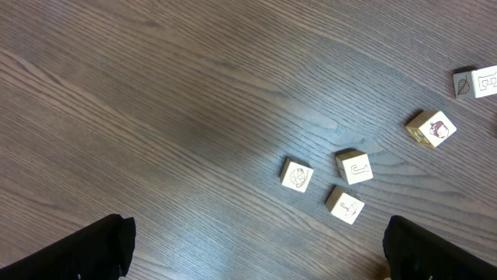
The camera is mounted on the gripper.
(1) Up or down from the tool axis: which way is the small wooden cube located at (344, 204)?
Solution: down
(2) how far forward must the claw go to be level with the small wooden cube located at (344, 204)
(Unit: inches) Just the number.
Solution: 6.4
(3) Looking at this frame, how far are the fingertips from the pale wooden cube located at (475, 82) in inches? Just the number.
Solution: 12.5
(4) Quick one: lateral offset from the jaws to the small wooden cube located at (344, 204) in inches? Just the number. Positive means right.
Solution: 4.4
